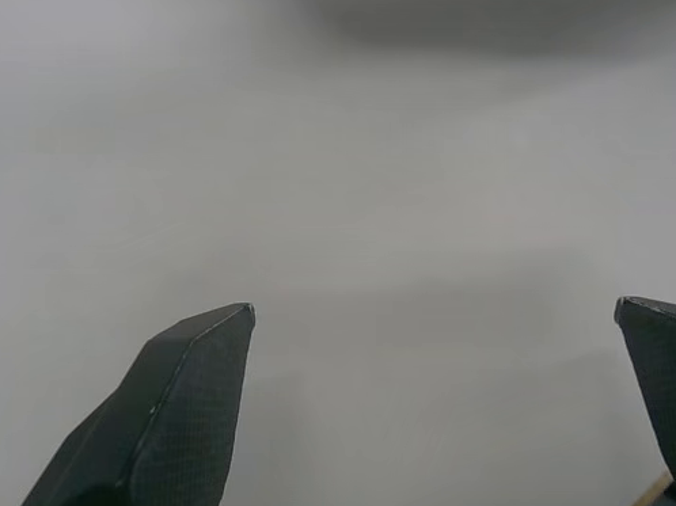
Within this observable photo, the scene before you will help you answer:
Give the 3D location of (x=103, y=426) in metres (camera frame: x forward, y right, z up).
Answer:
(0.063, -0.027, -0.020)

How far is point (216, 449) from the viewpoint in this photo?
0.080 metres

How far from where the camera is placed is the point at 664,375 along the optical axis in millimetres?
81

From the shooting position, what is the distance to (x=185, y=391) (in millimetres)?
70

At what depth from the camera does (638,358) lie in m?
0.090

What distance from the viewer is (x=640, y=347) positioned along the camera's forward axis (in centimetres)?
8.9

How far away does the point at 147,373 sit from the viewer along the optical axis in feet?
0.226

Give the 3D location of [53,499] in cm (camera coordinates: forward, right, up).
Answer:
(5.6, -3.0, -2.6)

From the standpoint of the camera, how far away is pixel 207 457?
75mm

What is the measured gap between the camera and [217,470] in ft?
0.261

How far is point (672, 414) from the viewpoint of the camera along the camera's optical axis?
0.256ft

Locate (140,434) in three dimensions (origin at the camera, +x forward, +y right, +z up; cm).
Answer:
(6.0, -2.2, -2.0)
